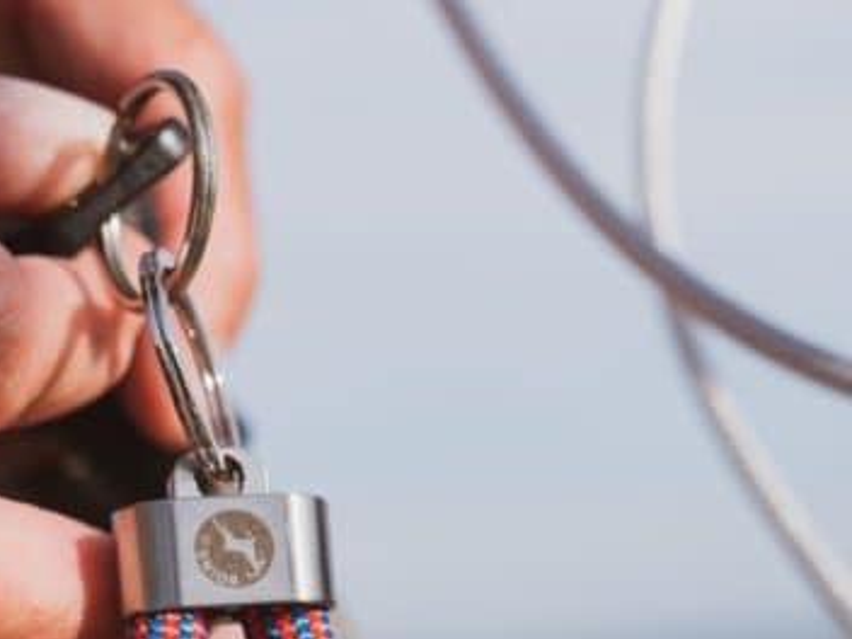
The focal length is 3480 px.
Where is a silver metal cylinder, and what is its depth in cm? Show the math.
Position in the image: (223, 548)
Edge pixels: (119, 550), (325, 543)
Size in the image = √((325 - 119)² + (550 - 543)²) = 206 px
Actual size ≈ 2.2 cm
Depth = focal length · actual size / size in the image = 3480 · 2.2 / 206 = 37.2 cm
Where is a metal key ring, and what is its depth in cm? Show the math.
Position in the image: (180, 369)
Edge pixels: (151, 248), (228, 487)
Size in the image = √((228 - 151)² + (487 - 248)²) = 251 px
Actual size ≈ 2.8 cm
Depth = focal length · actual size / size in the image = 3480 · 2.8 / 251 = 38.8 cm
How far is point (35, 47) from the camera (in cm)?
43.2
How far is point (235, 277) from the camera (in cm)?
42.3
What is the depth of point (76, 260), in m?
0.40
